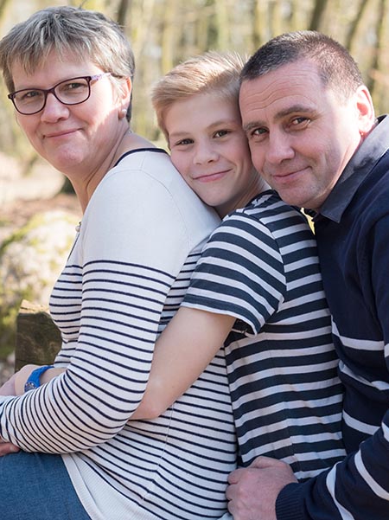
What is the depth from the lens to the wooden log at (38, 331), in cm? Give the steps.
Edge pixels: (24, 300), (20, 369)
Physical span parallel to the image plane ≈ 27.7 cm
Span in pixels = √((24 − 20)² + (369 − 300)²) = 69 px
Focal length ≈ 720 px
Distance from the camera = focal length × physical span / span in pixels = 720 × 27.7 / 69 = 289.0 cm
